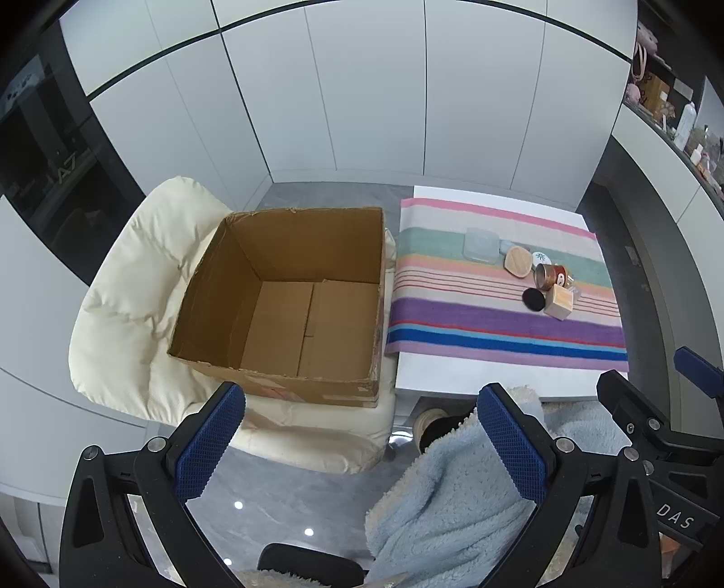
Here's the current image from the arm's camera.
point column 281, row 184 camera distance - 152.0 cm
point column 280, row 166 depth value - 142.2 cm
sensor-to-point column 354, row 125 distance - 112.9 cm
point column 533, row 411 depth (from camera) - 33.8 cm
more distant of point column 518, row 136 / point column 351, row 288 - point column 518, row 136
spatial distance point column 533, row 411 to point column 518, row 136 - 119.0 cm
